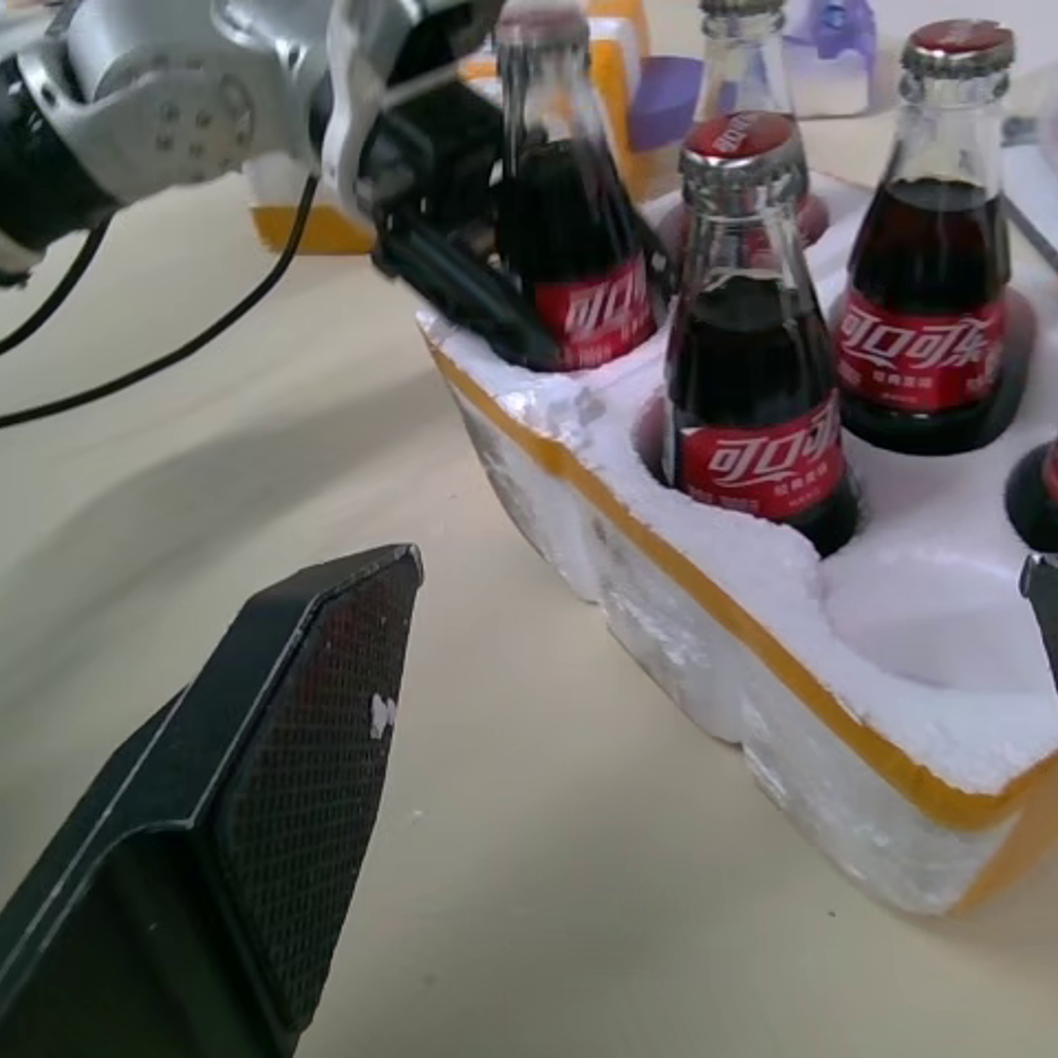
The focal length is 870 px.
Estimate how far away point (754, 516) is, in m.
0.237
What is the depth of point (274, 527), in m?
0.386
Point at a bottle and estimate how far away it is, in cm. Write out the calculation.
Position in the image: (750, 364)
Edges: (669, 351), (824, 327)
Size in pixels = sqrt((824 - 669)^2 + (351 - 327)^2) = 157 px
Actual size ≈ 4.0 cm
Depth = focal length * actual size / size in pixels = 870 * 4.0 / 157 = 22.2 cm
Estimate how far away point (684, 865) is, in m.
0.254
